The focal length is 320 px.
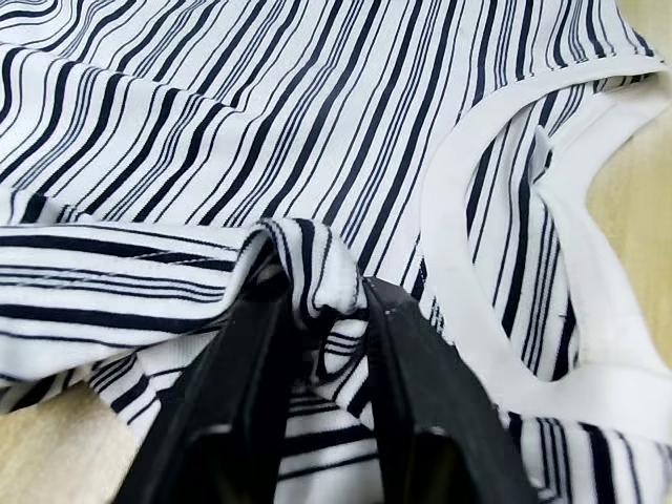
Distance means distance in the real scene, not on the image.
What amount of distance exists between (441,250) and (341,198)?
0.134 feet

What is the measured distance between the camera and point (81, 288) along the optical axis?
81 millimetres

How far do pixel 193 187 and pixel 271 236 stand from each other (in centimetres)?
5.4

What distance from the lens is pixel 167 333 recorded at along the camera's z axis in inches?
3.18

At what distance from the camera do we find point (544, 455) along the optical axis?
0.08 meters

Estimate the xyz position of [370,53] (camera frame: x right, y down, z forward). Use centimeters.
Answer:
(1.5, -10.4, 15.3)

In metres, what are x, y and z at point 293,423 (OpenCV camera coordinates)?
(-0.012, 0.040, 0.082)

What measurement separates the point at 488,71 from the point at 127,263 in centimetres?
16.7

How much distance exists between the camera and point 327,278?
80mm

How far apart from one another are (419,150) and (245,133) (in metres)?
0.07

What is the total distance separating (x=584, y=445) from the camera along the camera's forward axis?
0.242 ft

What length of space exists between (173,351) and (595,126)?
0.18m

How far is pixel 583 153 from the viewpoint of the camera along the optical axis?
0.13m

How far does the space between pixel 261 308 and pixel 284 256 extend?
0.01 metres

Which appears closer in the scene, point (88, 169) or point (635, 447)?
point (635, 447)

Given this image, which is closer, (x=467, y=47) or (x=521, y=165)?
(x=521, y=165)

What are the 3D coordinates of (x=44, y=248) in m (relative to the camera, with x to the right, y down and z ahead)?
(-0.079, -0.006, 0.085)

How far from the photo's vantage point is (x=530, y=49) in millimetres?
153

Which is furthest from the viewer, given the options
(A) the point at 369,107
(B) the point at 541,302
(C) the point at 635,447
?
(A) the point at 369,107

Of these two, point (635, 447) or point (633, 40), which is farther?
point (633, 40)

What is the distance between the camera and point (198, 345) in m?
0.08

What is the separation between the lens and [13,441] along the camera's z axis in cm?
7.9

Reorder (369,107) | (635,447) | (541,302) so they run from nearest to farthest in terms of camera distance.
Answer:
1. (635,447)
2. (541,302)
3. (369,107)
